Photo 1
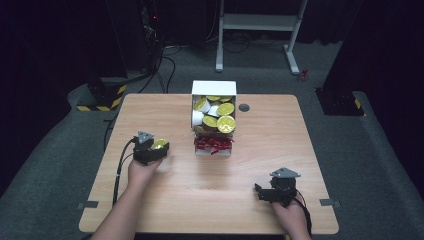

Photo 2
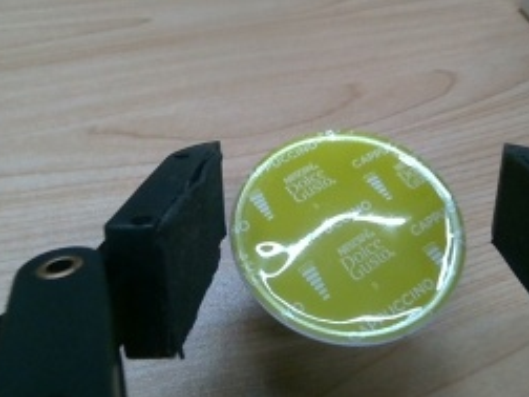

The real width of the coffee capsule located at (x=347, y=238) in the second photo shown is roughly 4.4 cm.
